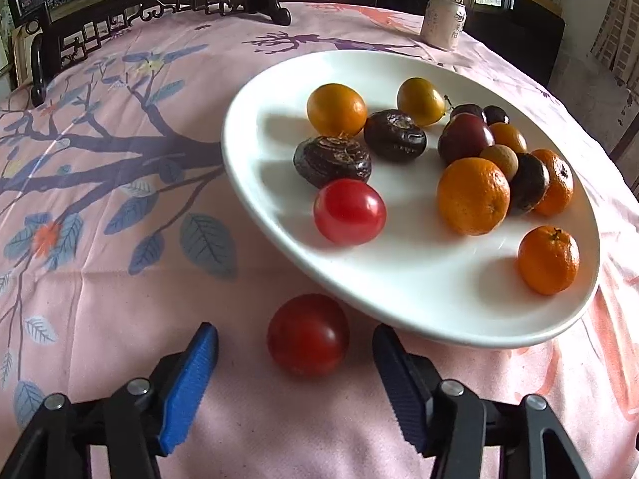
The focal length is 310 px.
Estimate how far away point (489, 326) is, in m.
0.111
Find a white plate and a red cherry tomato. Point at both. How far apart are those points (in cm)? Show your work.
White plate: at (432, 281), depth ≈ 13.3 cm
Red cherry tomato: at (349, 210), depth ≈ 12.3 cm
Offset across the image ≈ 5.3 cm
Depth offset = 13.3 - 12.3 = 1.0 cm
Total distance = √(offset across the image² + depth offset²) = √(5.3² + 1.0²) = 5.4 cm
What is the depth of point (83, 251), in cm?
14.0
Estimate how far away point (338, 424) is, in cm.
10.4
